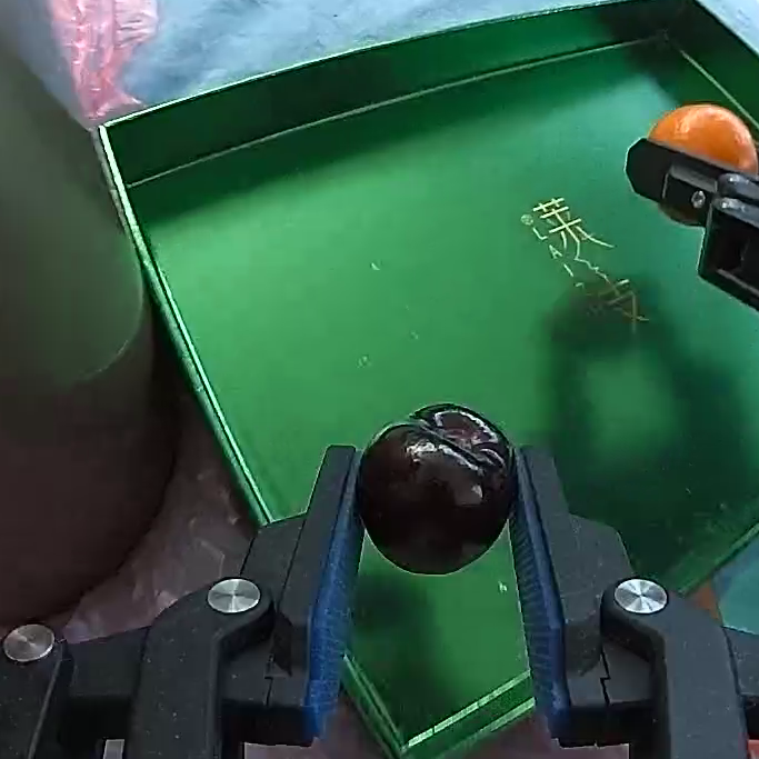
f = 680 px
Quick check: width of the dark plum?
24 mm
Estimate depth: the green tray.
241 mm
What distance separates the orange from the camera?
199 mm
